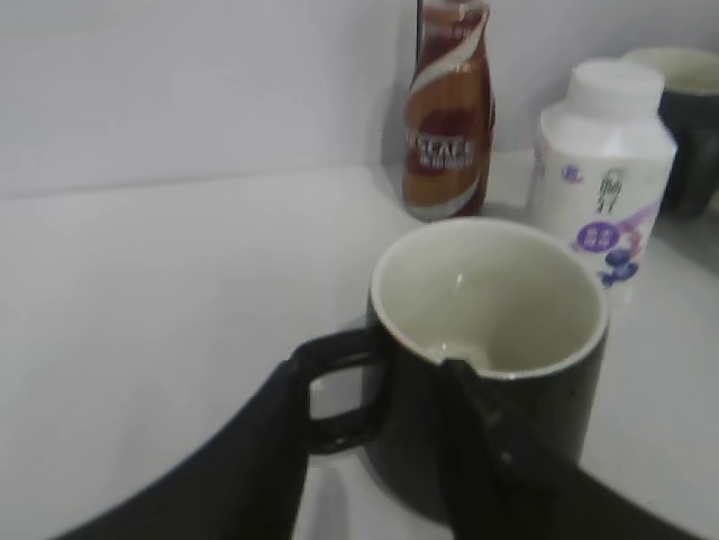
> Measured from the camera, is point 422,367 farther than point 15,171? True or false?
false
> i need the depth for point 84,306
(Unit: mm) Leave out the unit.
313
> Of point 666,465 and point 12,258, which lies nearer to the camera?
point 666,465
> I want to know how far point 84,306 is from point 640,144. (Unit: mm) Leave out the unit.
298
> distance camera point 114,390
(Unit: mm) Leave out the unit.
266
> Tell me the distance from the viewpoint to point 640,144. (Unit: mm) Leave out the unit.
250
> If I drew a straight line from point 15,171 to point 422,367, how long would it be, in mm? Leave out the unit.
358
